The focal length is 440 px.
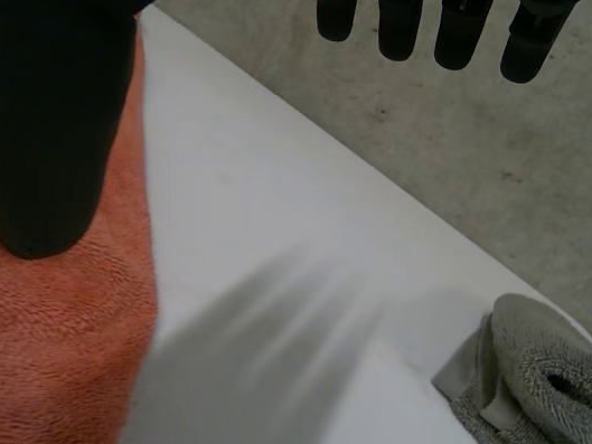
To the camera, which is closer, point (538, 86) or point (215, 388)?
point (215, 388)

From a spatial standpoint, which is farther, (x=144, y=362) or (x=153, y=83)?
(x=153, y=83)

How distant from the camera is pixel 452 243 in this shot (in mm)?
597

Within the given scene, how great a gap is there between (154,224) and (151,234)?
0.012m

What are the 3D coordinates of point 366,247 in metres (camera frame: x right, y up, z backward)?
(0.070, -0.026, -0.437)

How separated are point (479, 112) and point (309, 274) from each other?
411 millimetres

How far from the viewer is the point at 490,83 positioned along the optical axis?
59.1 cm

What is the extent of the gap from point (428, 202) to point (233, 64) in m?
0.396

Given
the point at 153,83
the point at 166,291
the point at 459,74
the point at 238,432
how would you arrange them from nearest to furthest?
the point at 238,432
the point at 166,291
the point at 153,83
the point at 459,74

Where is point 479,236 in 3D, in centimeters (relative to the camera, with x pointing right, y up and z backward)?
(27.5, -2.2, -65.0)

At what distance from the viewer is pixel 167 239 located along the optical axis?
29.0 cm

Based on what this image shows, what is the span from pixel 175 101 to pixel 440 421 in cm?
39.0

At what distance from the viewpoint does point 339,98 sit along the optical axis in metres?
0.687

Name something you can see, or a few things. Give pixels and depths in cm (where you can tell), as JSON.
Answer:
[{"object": "orange towel", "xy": [50, 366]}, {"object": "grey towel", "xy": [566, 398], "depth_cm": 25.5}]

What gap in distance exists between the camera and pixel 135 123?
382 millimetres

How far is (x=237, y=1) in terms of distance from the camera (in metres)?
0.717

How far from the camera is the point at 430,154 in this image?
650 mm

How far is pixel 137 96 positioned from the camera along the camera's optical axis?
426mm
